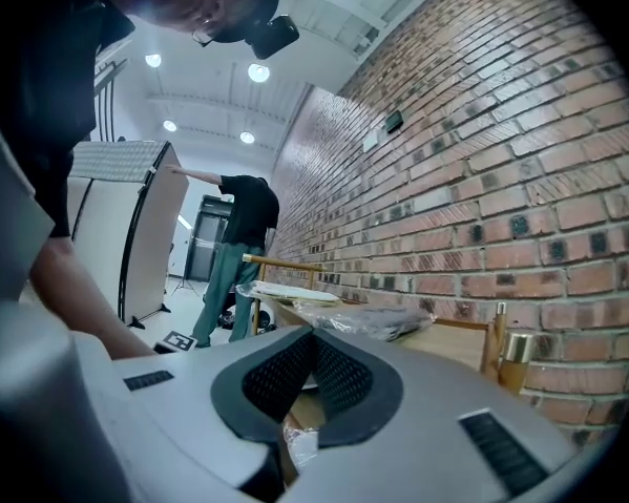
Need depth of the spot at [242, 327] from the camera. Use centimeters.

It's 115.8cm away.

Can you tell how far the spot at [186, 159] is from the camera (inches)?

Depth: 174.7in.

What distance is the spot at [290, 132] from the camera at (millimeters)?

Depth: 3767mm.

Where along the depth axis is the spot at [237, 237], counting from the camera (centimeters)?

114.8cm or so.

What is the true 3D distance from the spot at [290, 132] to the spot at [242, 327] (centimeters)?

roughly 471.2cm

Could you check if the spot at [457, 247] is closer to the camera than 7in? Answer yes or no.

no

